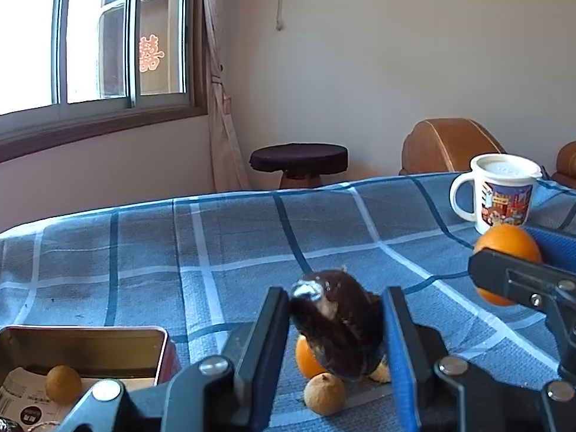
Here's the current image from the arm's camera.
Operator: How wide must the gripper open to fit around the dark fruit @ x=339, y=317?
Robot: ~28 millimetres
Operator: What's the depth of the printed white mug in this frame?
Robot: ~412 millimetres
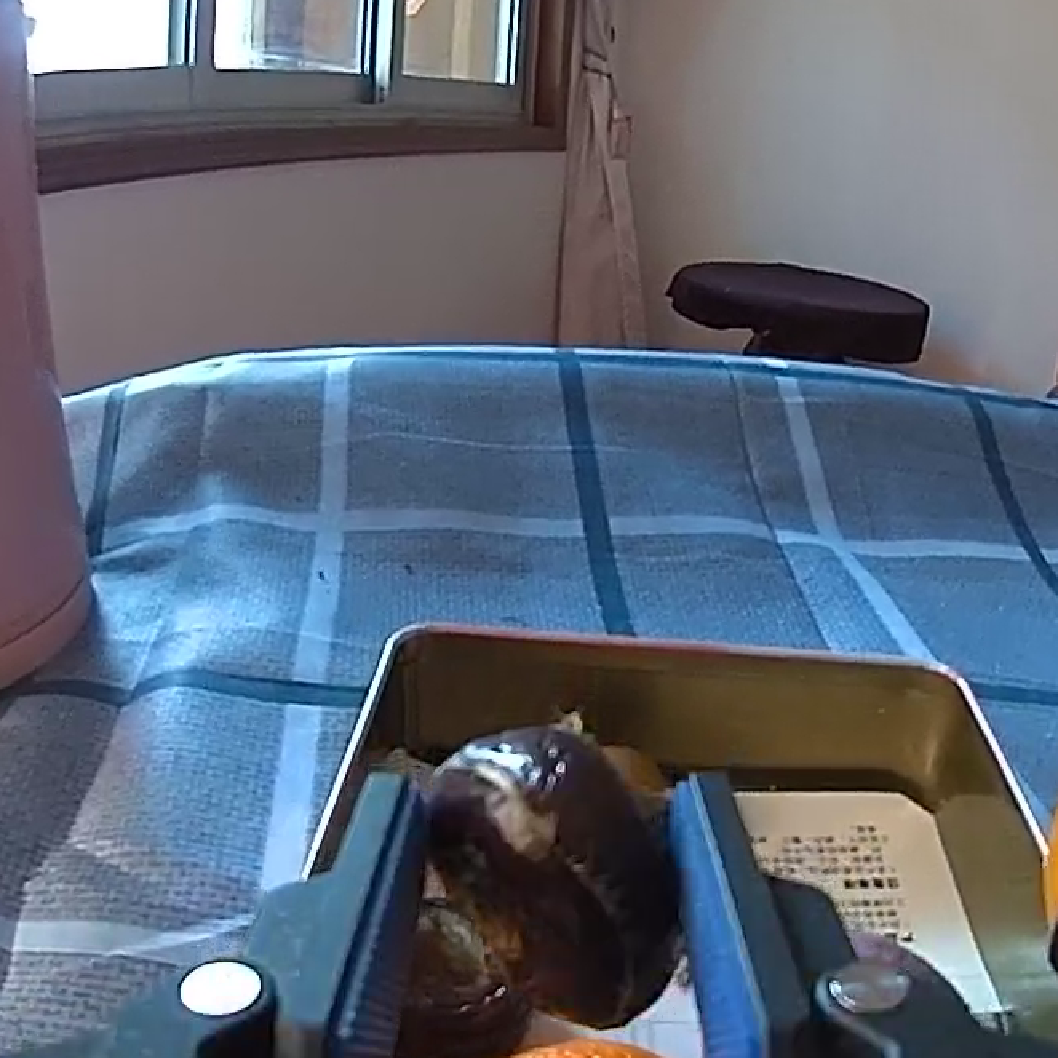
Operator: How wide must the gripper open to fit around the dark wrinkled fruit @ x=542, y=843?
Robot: ~25 millimetres
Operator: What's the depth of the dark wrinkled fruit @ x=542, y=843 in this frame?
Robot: ~109 millimetres
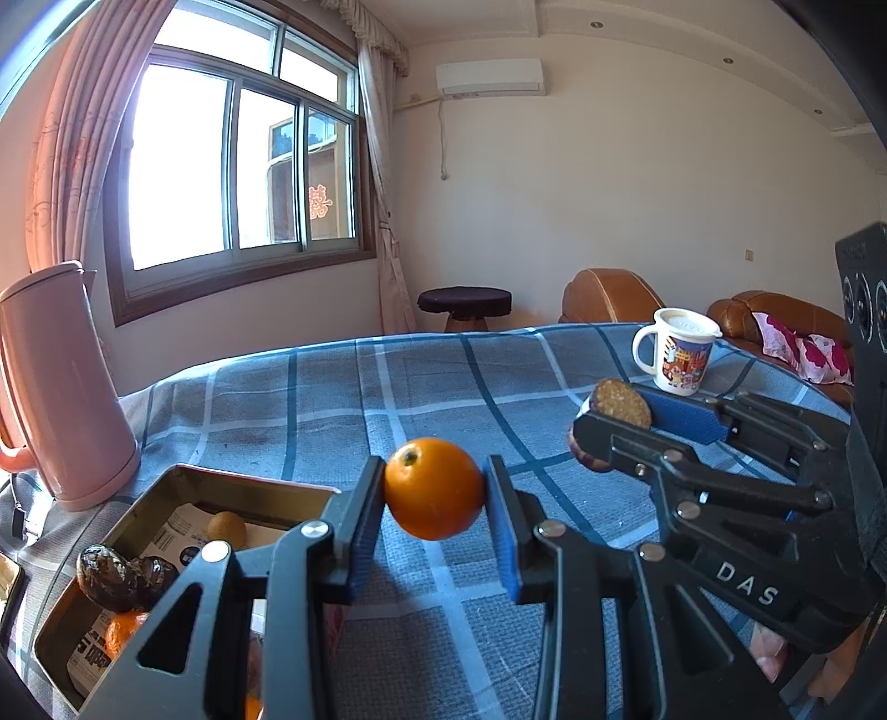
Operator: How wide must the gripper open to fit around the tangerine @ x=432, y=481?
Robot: ~31 millimetres
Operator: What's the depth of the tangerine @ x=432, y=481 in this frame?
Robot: ~98 millimetres
